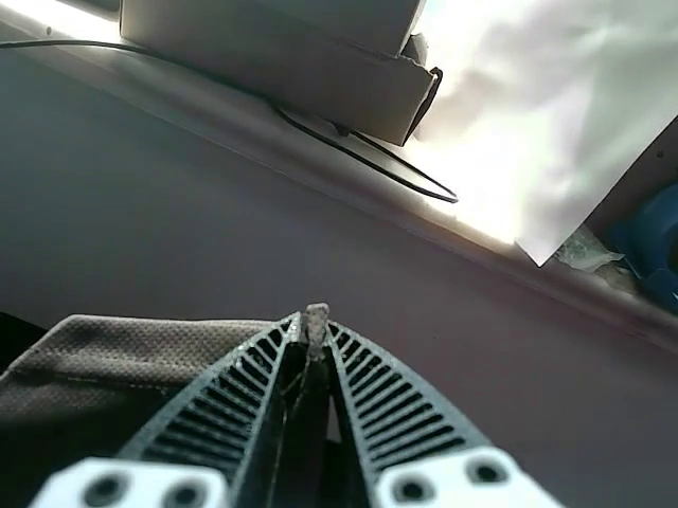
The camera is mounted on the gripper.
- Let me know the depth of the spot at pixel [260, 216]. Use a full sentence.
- The spot at pixel [260, 216] has a depth from the camera of 34.5 centimeters.
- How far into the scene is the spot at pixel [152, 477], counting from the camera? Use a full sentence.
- The spot at pixel [152, 477] appears at a camera distance of 7.3 centimeters.
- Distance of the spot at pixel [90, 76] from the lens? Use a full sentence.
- Seen from the camera, the spot at pixel [90, 76] lies at a depth of 30.6 centimeters.
